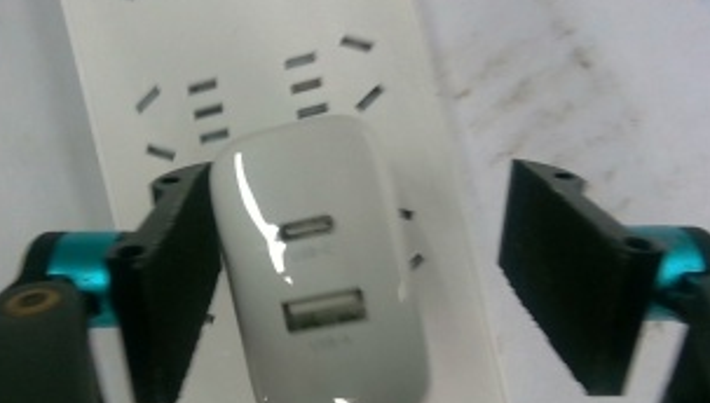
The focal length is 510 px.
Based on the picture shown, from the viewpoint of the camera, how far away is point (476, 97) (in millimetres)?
155

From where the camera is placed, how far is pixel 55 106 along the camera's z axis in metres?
0.156

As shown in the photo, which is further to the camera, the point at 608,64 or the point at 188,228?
the point at 608,64

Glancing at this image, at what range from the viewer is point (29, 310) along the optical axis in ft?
0.215

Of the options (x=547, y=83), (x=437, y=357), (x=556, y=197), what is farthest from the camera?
(x=547, y=83)

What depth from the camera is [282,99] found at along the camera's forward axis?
126 millimetres

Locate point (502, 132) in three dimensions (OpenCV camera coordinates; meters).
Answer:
(0.043, -0.020, 0.155)

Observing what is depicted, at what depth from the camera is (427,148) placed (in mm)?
125

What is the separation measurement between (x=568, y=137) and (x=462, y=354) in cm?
7.4

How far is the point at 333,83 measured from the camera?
126mm

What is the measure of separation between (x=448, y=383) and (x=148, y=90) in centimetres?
10.4

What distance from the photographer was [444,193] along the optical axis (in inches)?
4.92

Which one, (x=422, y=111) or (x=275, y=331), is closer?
(x=275, y=331)

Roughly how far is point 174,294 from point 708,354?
0.072 meters

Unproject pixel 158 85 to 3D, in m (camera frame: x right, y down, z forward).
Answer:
(-0.050, -0.029, 0.126)

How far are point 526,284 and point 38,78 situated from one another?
0.507 ft

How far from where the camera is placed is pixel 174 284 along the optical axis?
77 mm
